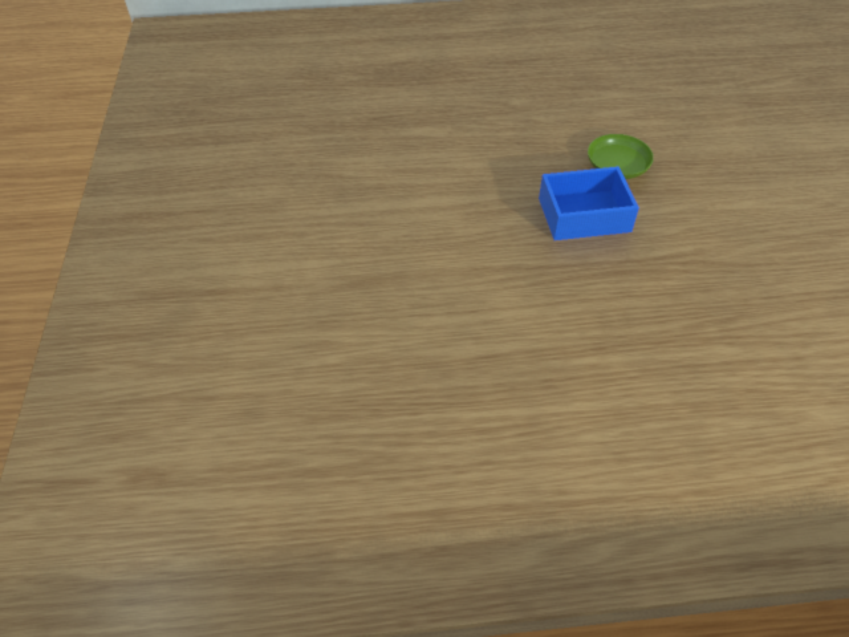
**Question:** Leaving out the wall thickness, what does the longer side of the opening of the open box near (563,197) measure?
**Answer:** roughly 80 millimetres

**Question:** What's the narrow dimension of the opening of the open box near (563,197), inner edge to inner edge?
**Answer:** roughly 61 millimetres

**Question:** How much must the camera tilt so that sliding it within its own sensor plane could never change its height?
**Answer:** roughly 39°

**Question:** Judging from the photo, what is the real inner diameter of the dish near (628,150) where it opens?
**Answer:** roughly 74 millimetres

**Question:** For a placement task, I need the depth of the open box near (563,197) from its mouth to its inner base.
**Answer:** roughly 31 millimetres

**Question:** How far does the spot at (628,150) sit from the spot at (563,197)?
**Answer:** roughly 122 millimetres

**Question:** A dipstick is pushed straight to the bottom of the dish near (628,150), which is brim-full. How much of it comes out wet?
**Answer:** roughly 11 millimetres

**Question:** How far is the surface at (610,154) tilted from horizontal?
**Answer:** roughly 0°

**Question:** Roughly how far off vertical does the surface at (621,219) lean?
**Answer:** roughly 0°

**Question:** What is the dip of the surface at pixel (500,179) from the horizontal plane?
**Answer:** roughly 0°

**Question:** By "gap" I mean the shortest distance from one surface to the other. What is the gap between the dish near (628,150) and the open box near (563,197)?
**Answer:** roughly 12 millimetres

